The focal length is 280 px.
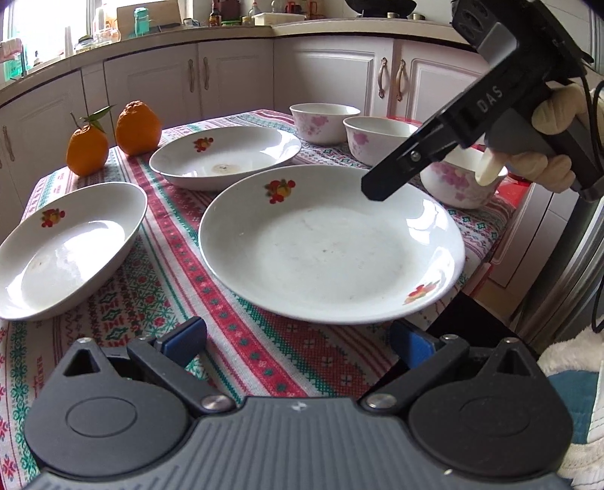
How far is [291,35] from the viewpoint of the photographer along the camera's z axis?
917mm

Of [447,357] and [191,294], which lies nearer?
[447,357]

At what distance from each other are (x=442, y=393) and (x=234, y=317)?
12.7 centimetres

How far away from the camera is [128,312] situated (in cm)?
15.8

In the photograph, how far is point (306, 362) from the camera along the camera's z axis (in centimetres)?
13.8

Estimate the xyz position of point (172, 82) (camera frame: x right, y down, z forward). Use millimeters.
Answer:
(-490, -664, 860)

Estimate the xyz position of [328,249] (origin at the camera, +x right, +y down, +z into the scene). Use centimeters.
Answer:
(2.1, -0.3, 20.3)

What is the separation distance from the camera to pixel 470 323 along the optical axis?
0.296 meters

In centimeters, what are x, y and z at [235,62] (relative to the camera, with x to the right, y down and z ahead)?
(-27.0, -81.6, 97.6)

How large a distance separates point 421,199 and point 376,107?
2.564ft

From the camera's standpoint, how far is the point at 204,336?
135mm

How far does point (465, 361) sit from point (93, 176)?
0.484 metres

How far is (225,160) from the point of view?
13.70 inches

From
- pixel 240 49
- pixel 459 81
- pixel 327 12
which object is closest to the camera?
pixel 459 81

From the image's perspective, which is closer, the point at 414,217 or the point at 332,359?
the point at 332,359

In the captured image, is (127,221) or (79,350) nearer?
(79,350)

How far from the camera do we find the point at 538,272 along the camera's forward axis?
637 millimetres

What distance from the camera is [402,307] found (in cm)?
13.7

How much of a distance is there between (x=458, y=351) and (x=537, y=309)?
0.684 m

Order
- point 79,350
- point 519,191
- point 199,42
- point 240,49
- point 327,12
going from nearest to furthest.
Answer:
point 79,350, point 519,191, point 199,42, point 240,49, point 327,12

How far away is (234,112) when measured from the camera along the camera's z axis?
1.120 m

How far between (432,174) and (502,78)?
6.71 inches

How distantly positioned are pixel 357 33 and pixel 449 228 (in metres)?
0.909
